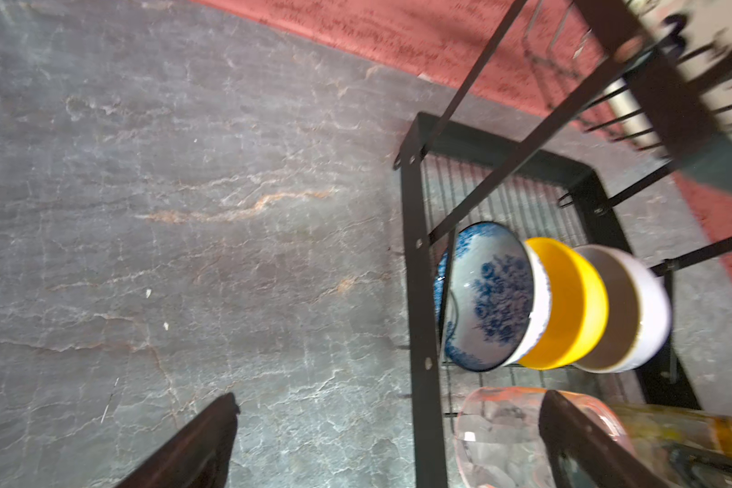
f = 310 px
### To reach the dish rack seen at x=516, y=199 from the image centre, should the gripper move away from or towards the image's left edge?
Away from

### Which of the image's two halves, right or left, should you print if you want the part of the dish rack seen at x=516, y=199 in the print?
Right

